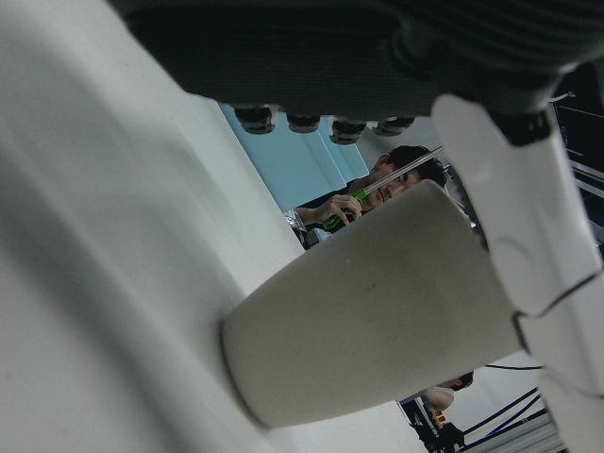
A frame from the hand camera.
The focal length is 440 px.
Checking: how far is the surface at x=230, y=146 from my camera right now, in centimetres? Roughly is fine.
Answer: 44 cm.
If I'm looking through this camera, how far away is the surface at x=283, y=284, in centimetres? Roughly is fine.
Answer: 18 cm.
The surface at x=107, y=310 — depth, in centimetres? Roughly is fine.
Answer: 12 cm.
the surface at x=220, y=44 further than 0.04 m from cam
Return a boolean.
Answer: True
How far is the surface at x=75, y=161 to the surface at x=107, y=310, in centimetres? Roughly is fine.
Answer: 6 cm.
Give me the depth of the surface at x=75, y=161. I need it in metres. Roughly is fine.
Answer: 0.15 m.
